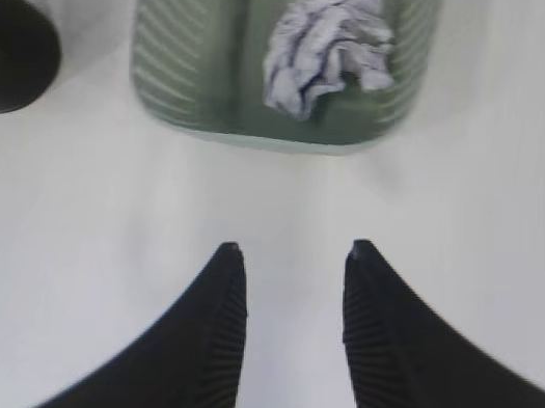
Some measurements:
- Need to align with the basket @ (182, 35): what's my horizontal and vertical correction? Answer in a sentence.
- In its own frame, the gripper should go toward the basket @ (182, 35) by 2.4 in left and 0.3 in up.
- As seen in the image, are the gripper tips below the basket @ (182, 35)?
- Yes.
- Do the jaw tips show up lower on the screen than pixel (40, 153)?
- Yes.
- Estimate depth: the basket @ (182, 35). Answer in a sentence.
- In camera coordinates, the basket @ (182, 35) has a depth of 12.0 in.
